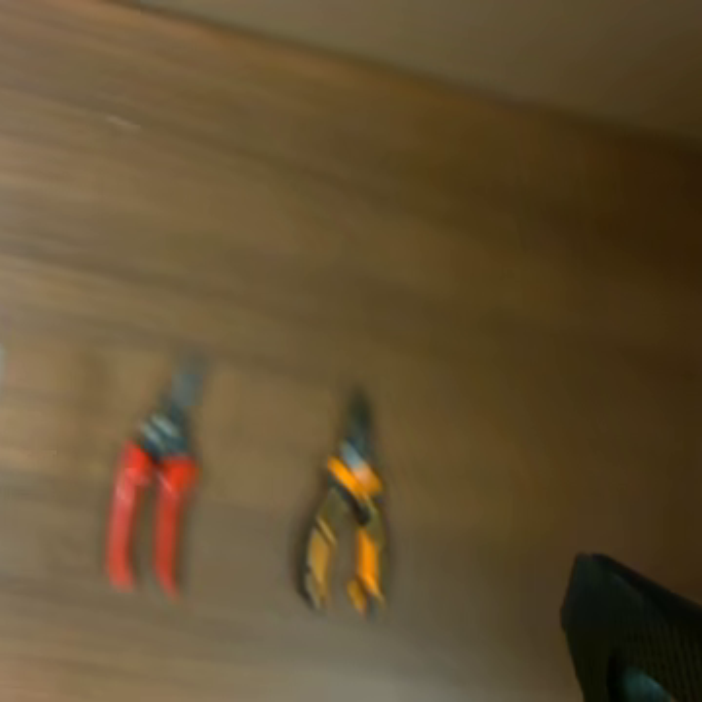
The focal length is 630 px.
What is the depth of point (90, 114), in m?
0.505
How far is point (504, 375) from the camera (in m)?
0.534
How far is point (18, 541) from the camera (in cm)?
44.1
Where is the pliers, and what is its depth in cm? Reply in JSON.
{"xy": [158, 457], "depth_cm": 46.8}
